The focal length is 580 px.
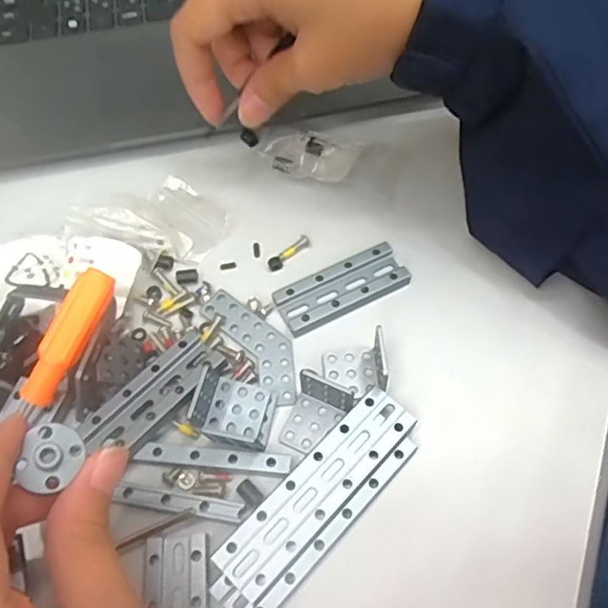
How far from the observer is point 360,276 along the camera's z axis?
288mm

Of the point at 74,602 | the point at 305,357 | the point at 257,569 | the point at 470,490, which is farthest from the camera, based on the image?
the point at 305,357

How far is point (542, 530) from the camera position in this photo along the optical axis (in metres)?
0.233

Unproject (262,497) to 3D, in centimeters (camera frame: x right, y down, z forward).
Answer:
(-1.7, 7.9, 23.7)

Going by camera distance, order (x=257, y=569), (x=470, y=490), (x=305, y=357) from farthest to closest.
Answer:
(x=305, y=357) → (x=470, y=490) → (x=257, y=569)

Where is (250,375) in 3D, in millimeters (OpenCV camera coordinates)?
(-24, 32, 261)

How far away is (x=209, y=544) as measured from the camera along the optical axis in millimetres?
230

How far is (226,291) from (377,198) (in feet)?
0.303

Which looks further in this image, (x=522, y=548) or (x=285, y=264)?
(x=285, y=264)

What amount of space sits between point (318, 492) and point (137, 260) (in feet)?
0.436

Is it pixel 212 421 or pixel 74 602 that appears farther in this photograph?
pixel 212 421

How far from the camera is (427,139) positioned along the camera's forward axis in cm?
31.7

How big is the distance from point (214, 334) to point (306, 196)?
3.59 inches

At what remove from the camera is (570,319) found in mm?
275

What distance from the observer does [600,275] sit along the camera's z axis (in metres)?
0.269

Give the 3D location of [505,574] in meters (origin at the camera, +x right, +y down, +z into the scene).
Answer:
(0.077, 0.104, 0.224)

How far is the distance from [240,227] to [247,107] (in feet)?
0.198

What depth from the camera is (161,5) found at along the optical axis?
38.0cm

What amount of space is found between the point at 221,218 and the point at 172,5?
0.174 metres

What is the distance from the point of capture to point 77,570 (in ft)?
0.532

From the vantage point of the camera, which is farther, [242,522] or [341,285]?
[341,285]

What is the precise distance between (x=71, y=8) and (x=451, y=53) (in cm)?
28.3

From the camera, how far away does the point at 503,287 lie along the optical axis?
285mm
